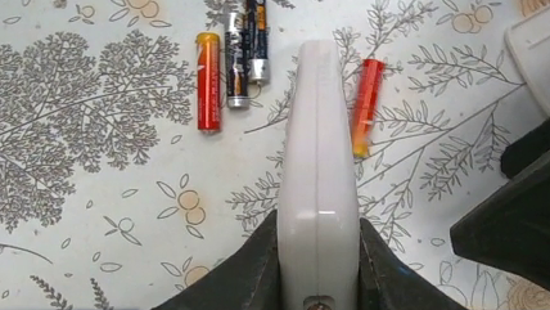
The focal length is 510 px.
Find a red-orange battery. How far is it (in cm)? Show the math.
Position in the image: (372, 66)
Endpoints: (356, 156), (374, 60)
Apparent span = √((374 − 356)² + (156 − 60)²) = 98 px
Physical span ≈ 4.4 cm
Distance from the camera = focal length × physical span ÷ apparent span = 510 × 4.4 ÷ 98 = 22.9 cm
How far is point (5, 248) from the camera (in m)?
0.233
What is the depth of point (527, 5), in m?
0.231
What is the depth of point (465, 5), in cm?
23.1
